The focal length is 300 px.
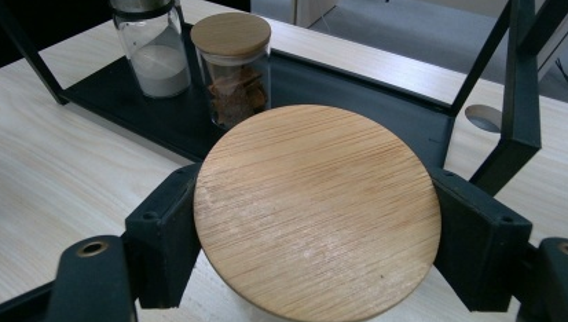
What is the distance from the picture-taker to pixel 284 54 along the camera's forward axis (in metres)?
0.381

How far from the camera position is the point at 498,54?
1.779 metres

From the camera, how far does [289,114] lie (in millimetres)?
104

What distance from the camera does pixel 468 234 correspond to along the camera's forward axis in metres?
0.074

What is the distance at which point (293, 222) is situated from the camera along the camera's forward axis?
7.9 centimetres

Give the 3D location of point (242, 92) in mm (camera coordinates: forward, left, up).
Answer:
(265, 37, 60)

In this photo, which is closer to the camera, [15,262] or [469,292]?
[469,292]

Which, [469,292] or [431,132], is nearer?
[469,292]

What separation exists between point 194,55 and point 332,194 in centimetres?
35.8

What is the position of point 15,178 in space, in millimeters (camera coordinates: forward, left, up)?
(262, 238, -15)

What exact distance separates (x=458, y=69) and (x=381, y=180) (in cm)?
189.1

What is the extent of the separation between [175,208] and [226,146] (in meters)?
0.028

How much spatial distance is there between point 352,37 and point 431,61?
47.7cm

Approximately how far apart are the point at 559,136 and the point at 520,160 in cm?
29.1

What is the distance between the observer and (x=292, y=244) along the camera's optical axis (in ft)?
0.248

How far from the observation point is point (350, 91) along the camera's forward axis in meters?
0.344

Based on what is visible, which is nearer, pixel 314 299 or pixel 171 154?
pixel 314 299

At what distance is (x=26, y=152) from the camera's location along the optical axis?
282mm

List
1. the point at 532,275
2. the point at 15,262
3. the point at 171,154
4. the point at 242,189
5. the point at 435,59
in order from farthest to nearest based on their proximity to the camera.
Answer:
1. the point at 435,59
2. the point at 171,154
3. the point at 15,262
4. the point at 242,189
5. the point at 532,275

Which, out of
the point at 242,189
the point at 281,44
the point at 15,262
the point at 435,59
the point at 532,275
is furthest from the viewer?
the point at 435,59

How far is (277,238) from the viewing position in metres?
0.076

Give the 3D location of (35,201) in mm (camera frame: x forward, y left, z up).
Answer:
(247, 208, -34)

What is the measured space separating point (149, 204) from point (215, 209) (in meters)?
0.017
